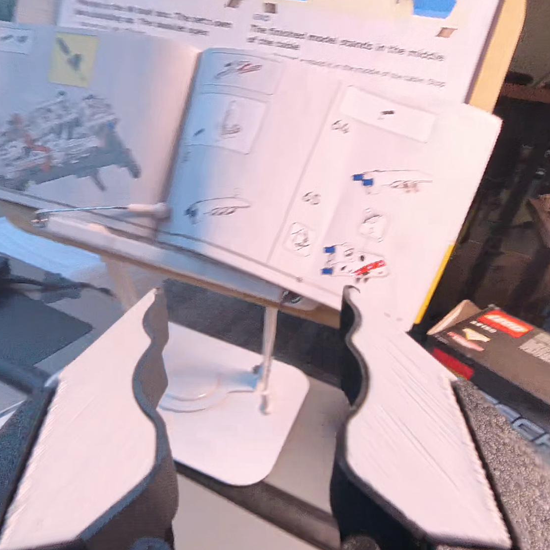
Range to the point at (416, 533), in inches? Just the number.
2.3
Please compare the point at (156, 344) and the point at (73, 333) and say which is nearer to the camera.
point at (156, 344)
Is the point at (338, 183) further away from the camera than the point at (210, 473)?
No
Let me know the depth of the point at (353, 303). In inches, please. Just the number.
4.9
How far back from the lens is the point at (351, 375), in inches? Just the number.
4.0
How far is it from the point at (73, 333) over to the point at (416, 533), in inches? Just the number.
17.8
